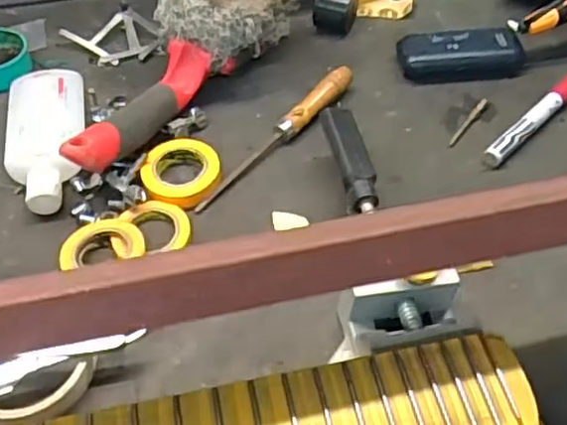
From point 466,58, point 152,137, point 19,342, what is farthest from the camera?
point 466,58

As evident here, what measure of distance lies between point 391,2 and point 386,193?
10.00 inches

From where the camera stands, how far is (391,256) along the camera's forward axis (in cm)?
32.0

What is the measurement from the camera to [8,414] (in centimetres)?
39.0

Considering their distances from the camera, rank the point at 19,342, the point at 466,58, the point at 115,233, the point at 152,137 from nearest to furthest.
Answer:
1. the point at 19,342
2. the point at 115,233
3. the point at 152,137
4. the point at 466,58

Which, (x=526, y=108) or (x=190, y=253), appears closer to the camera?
(x=190, y=253)

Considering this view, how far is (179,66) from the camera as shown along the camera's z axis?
565mm

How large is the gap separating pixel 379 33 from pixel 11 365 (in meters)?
0.44

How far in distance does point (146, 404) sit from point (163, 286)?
0.262 ft

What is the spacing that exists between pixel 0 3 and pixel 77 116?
20.7 centimetres

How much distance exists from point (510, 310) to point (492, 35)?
0.28 m

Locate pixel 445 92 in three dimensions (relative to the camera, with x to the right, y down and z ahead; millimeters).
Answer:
(144, -107, 592)

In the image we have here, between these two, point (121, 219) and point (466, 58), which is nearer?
point (121, 219)

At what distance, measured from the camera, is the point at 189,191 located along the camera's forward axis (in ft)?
1.66

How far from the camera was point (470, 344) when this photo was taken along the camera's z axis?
1.200ft

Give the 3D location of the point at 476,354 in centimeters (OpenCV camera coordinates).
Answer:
(10.5, 7.7, 36.2)

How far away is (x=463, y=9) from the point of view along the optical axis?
685mm

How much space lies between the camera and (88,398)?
1.343ft

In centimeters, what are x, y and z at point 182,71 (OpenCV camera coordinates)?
(-8.7, -12.1, 56.4)

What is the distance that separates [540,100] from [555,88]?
0.055 feet

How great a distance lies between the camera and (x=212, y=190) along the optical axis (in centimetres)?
51.1

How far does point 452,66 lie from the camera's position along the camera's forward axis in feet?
1.92
